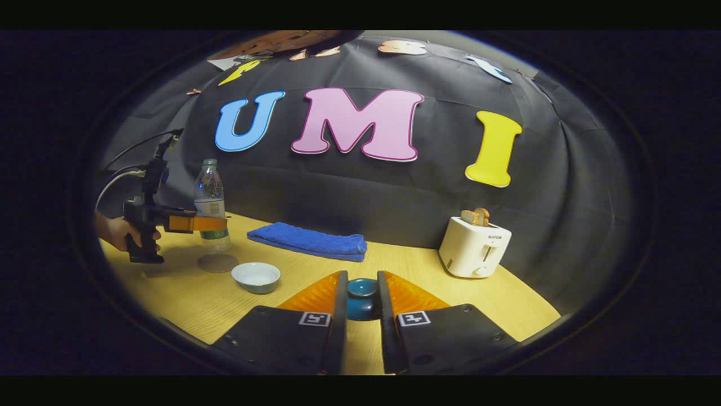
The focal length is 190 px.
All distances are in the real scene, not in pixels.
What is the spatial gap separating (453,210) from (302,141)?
0.552 metres

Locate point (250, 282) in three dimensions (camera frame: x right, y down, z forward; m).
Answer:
(-0.198, 0.152, 0.249)

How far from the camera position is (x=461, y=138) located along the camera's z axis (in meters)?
0.464

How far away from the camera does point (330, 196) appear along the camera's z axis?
1.872 feet

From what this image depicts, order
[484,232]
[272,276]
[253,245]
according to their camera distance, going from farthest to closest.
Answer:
1. [253,245]
2. [484,232]
3. [272,276]

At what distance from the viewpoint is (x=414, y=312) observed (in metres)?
0.076

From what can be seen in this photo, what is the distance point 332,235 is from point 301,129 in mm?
414

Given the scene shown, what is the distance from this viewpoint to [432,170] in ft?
1.646

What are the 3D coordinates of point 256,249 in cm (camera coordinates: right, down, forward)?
(-28.6, 12.9, 41.2)

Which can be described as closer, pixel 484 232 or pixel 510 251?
pixel 484 232

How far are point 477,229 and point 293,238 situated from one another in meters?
0.487

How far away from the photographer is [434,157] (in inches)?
19.39

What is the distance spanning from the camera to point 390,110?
480mm

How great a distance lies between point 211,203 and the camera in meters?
0.234

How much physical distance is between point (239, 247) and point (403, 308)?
18.89 inches

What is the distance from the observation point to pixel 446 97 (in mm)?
446

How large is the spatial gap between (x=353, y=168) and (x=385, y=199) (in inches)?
5.82

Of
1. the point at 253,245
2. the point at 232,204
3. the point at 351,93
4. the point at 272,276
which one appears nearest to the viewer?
the point at 272,276

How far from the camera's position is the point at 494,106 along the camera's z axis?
410 millimetres

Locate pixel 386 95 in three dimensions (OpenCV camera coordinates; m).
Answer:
(0.081, -0.417, 0.474)

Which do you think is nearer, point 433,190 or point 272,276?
point 272,276

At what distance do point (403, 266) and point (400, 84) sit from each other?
65.2 centimetres

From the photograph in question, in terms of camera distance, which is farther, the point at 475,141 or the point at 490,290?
the point at 475,141
